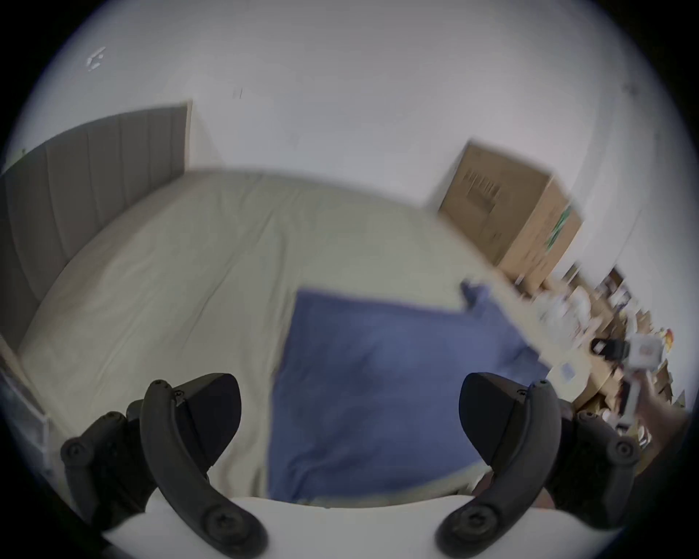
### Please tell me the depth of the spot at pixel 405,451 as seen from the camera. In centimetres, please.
Estimated at 20.7 centimetres.

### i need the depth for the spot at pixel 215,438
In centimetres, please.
Around 5.2 centimetres.

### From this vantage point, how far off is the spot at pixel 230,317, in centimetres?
29.3 centimetres.

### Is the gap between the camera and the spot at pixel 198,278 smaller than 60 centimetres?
yep

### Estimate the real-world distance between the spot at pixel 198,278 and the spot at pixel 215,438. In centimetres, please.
It's about 36.5 centimetres.

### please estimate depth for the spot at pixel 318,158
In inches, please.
It's about 36.4 inches away.

